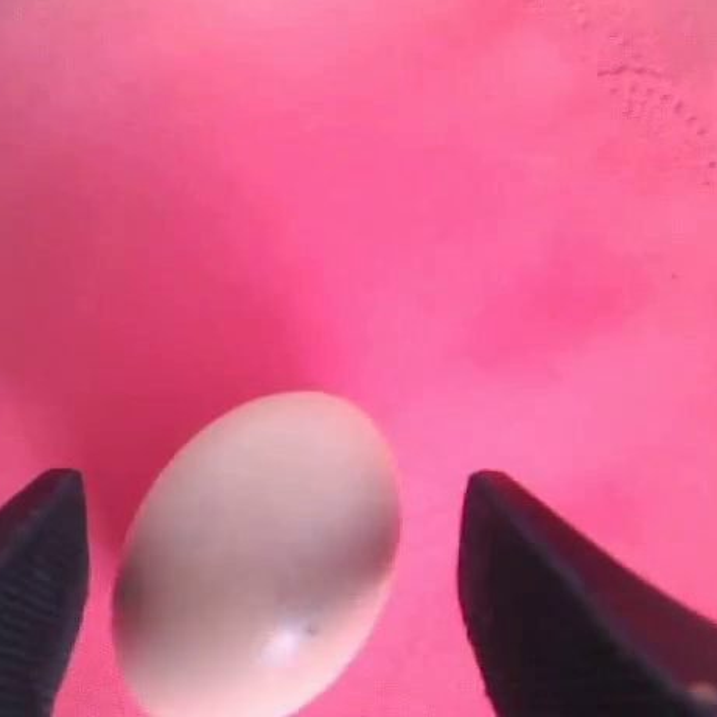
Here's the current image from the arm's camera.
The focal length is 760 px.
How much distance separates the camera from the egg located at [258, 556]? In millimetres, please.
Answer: about 110 millimetres
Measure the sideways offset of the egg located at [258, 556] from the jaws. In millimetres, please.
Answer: 3 millimetres to the left
